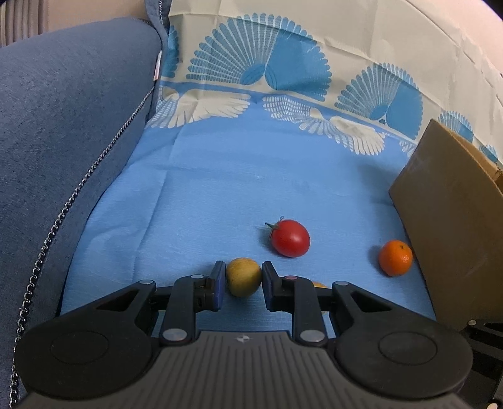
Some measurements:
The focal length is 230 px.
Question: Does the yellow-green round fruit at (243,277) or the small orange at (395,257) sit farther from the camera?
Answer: The small orange

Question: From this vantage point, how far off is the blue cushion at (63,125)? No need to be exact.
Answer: 13cm

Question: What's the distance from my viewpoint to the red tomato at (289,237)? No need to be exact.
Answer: 19cm

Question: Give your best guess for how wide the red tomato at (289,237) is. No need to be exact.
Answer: 3cm

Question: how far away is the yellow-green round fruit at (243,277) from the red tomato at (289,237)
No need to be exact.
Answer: 7cm

